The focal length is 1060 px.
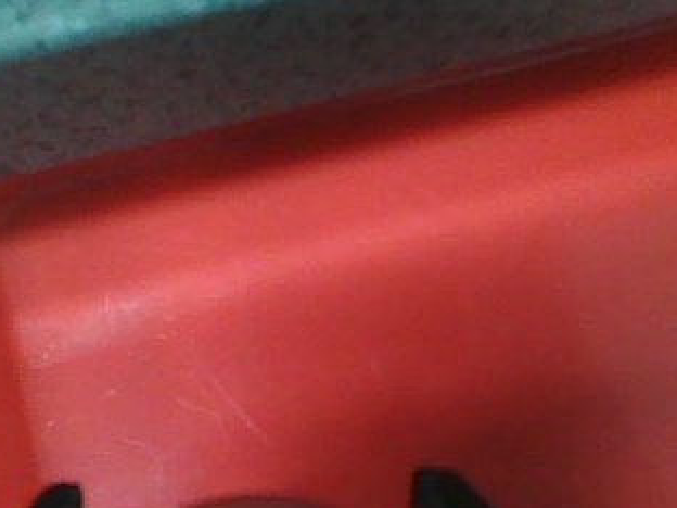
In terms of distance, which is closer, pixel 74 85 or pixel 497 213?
pixel 74 85

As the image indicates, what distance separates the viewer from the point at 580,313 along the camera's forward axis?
0.676 ft

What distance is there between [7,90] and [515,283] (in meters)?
0.111

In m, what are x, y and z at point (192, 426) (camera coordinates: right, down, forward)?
(-0.027, 0.032, 0.195)

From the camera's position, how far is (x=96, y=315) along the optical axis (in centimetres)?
19.8

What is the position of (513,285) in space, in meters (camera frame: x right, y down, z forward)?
(0.033, 0.006, 0.206)

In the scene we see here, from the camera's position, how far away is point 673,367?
0.204 m

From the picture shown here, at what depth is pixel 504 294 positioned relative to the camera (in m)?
0.206

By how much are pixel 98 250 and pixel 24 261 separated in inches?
0.56

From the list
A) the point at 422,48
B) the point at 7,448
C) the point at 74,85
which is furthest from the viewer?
the point at 7,448

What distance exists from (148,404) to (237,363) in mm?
18

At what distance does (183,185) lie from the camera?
20.5 cm

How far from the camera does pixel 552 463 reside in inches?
7.78

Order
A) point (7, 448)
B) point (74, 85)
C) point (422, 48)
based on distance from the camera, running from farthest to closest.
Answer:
point (7, 448), point (422, 48), point (74, 85)

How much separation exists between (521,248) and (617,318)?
2.2 cm

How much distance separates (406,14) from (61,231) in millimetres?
92

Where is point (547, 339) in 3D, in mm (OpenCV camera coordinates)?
(39, 16, 204)

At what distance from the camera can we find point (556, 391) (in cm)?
20.1

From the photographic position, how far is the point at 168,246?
0.203m

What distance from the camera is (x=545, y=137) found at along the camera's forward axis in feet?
0.701

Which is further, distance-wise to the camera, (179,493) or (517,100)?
(517,100)

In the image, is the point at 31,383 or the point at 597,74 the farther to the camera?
the point at 597,74
